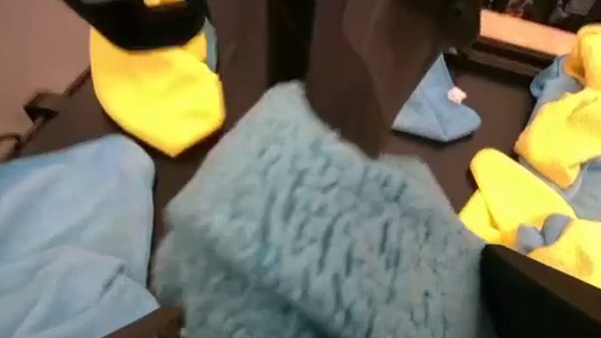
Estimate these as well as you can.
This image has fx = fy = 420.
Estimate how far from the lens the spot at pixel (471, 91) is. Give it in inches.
22.7 inches
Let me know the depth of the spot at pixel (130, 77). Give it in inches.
18.2 inches
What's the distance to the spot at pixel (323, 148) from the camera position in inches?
3.0 inches
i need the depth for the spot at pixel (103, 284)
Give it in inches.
13.1 inches
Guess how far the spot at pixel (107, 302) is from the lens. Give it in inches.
12.8 inches
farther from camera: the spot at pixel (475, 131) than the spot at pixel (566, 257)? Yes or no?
yes
